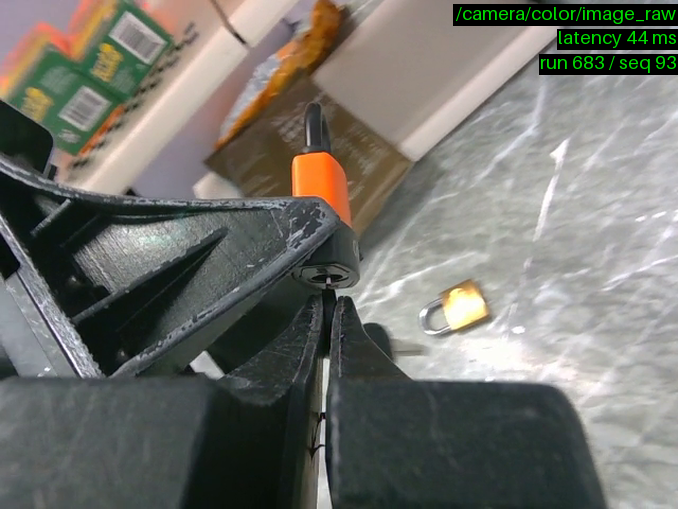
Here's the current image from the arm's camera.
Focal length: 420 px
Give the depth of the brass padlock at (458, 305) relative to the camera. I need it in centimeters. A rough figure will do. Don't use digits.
Thirty-five centimetres
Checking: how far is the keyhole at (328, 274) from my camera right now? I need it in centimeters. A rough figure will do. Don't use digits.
Fifteen centimetres
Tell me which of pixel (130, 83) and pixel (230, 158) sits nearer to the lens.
Pixel (130, 83)
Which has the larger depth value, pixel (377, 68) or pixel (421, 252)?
Pixel (377, 68)
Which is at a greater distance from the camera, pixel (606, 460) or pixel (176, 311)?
Pixel (606, 460)
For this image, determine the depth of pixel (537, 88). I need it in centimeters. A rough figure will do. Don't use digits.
Forty centimetres
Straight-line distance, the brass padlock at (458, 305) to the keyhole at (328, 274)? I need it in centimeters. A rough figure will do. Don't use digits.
Twenty-three centimetres
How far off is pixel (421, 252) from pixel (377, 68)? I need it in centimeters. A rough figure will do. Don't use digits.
Twenty-five centimetres
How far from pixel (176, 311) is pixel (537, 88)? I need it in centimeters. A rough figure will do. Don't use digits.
Forty centimetres
